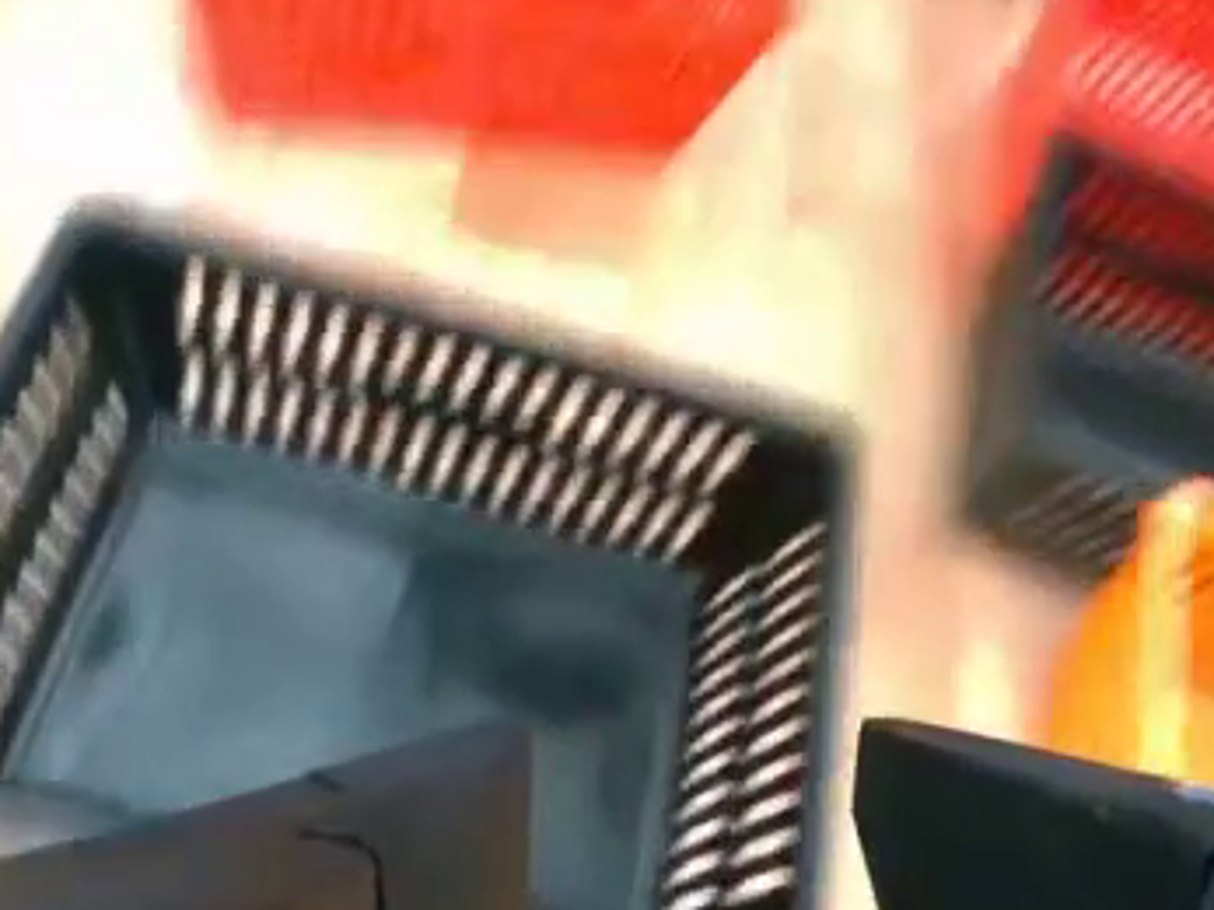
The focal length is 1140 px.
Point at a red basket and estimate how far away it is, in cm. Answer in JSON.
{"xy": [495, 40], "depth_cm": 28.0}
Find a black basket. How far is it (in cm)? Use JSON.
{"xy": [309, 523], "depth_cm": 25.5}
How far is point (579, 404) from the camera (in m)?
0.242
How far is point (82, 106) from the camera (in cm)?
28.4
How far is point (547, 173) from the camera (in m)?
0.315
